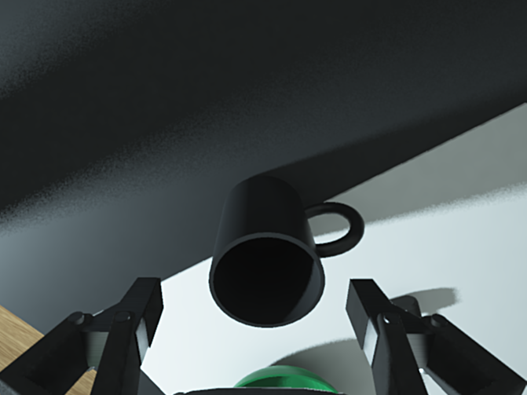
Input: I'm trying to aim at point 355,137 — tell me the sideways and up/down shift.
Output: right: 3.4in, up: 1.1in
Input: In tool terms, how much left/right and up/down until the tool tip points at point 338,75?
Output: right: 2.6in, up: 3.0in
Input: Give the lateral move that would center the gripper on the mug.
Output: right: 0.8in
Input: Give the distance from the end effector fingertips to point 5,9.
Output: 10.8in
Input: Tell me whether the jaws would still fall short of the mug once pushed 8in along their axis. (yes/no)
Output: no
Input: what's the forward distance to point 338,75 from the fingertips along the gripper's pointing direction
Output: 6.3in
